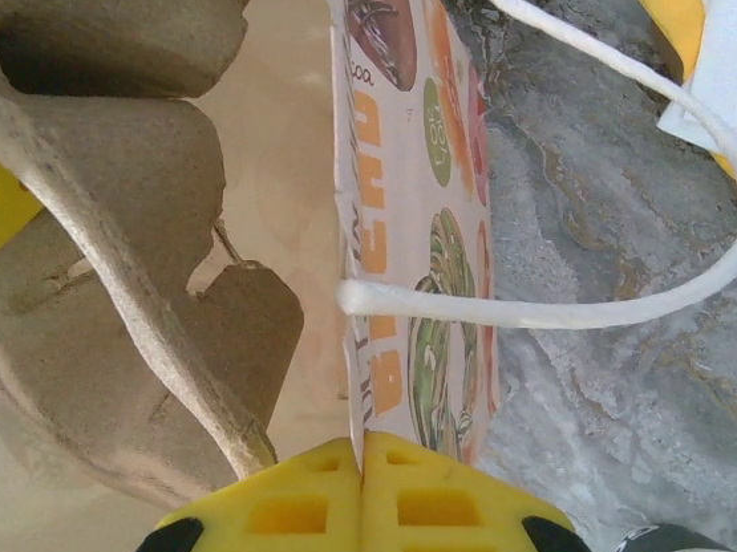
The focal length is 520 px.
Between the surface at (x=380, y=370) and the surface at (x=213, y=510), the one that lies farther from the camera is the surface at (x=380, y=370).
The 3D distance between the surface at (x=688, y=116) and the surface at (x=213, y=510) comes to 13.9 inches.
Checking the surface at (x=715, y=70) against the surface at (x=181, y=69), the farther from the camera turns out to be the surface at (x=715, y=70).
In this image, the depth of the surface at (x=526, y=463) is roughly 13.6 inches.
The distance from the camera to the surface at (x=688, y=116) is 12.5 inches.
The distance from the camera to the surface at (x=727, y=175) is 13.6 inches.
